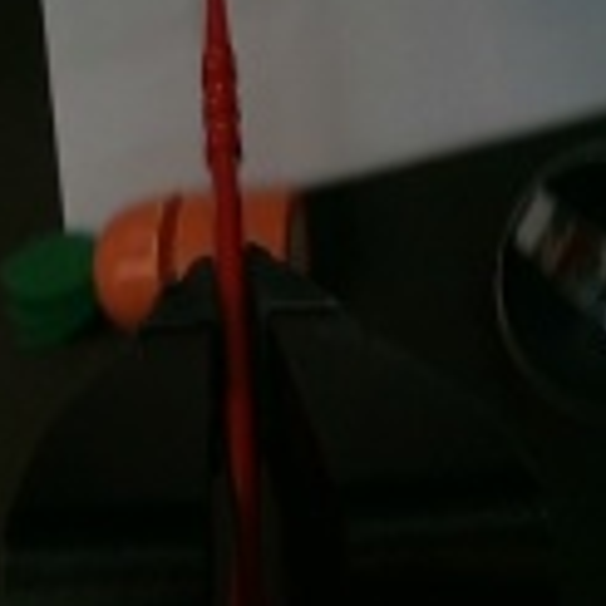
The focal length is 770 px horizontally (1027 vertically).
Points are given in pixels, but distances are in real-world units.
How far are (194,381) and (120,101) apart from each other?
8.84 inches

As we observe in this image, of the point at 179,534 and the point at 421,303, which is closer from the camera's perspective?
the point at 179,534

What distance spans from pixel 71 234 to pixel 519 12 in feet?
0.600

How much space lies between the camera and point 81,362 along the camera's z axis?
0.318 m

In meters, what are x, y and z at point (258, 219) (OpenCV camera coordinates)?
(-0.015, -0.021, 0.257)

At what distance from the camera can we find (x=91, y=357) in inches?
12.47

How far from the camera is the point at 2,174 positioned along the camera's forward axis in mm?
321

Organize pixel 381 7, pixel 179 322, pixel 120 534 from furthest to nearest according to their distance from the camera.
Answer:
pixel 381 7 > pixel 179 322 > pixel 120 534

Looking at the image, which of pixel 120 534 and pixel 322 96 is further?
pixel 322 96

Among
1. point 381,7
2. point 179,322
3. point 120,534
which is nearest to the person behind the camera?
point 120,534

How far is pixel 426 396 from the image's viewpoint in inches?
3.67

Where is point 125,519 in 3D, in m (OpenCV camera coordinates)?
(-0.017, 0.015, 0.074)

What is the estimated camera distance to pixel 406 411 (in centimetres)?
9.0

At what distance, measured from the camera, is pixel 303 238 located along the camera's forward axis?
0.275 m

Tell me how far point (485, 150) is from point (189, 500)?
0.205 metres

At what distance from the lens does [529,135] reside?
258 mm

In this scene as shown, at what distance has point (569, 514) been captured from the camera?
26.4 centimetres

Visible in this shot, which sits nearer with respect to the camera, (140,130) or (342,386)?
(342,386)

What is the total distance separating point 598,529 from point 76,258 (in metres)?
0.196

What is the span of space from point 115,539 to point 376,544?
24 millimetres

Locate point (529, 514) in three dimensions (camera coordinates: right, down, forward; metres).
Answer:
(0.021, 0.015, 0.077)

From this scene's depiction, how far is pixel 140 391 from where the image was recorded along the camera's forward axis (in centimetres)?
9.4
